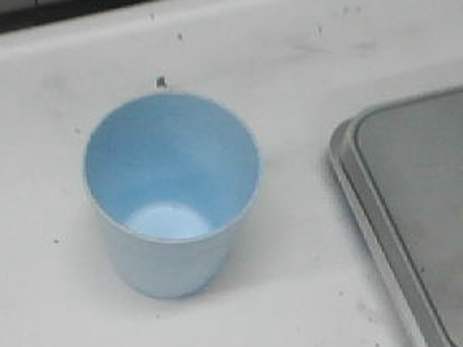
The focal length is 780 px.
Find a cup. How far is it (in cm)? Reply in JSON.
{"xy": [170, 162], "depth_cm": 37.9}
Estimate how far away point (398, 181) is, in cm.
37.3
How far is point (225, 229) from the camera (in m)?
0.318
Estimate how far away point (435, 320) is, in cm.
34.4
